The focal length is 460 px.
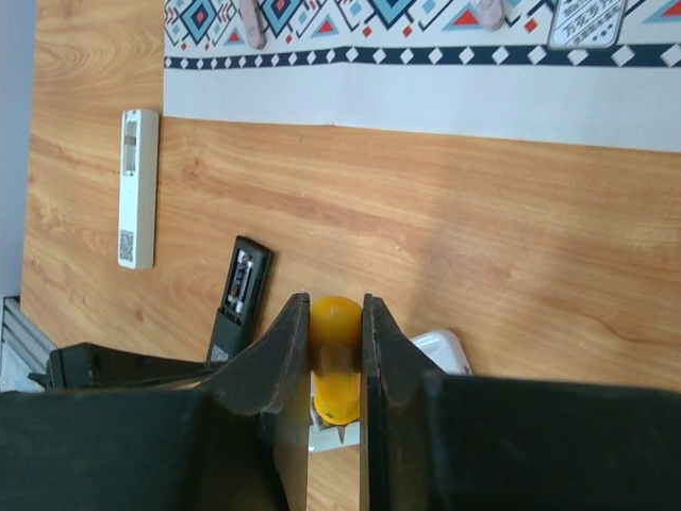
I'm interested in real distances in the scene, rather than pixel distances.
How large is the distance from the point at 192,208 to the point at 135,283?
4.98 inches

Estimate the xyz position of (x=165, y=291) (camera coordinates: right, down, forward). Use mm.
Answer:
(-166, 34, 431)

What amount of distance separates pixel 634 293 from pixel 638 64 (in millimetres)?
98

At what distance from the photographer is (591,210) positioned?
0.209 m

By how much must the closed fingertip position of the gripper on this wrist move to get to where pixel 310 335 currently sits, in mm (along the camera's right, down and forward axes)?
(0, 4, -26)

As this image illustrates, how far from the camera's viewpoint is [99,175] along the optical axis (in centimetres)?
50.9

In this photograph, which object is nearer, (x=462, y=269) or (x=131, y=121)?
(x=462, y=269)

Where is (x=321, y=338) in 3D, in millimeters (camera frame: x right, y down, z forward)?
(-5, 22, 124)

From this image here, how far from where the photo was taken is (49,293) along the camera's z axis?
61.2 cm

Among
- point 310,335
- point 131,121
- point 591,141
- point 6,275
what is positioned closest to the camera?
point 310,335

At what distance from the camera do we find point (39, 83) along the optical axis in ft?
2.001

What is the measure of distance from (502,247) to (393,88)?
112 mm

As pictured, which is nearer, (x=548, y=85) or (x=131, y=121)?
(x=548, y=85)

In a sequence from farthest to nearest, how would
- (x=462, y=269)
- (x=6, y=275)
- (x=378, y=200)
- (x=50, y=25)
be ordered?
(x=6, y=275)
(x=50, y=25)
(x=378, y=200)
(x=462, y=269)

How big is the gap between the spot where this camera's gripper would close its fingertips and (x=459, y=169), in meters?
0.137

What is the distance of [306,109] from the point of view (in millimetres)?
308

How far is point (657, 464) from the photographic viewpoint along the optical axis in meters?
0.031

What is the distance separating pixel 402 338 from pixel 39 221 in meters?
0.681

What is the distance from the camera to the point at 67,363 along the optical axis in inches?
8.29

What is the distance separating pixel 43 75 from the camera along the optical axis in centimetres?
60.2

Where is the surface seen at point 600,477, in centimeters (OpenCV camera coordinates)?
(1.7, 1.5, 3.1)

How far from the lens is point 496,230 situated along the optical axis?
23.6cm

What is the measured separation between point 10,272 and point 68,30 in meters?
0.394

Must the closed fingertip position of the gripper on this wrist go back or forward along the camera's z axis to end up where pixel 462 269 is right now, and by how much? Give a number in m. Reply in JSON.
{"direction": "forward", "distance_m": 0.099}

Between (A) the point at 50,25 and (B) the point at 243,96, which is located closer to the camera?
(B) the point at 243,96

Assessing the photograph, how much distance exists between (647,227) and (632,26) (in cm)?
8.6

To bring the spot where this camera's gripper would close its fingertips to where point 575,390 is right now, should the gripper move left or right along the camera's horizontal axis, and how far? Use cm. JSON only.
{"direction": "right", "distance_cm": 2.6}
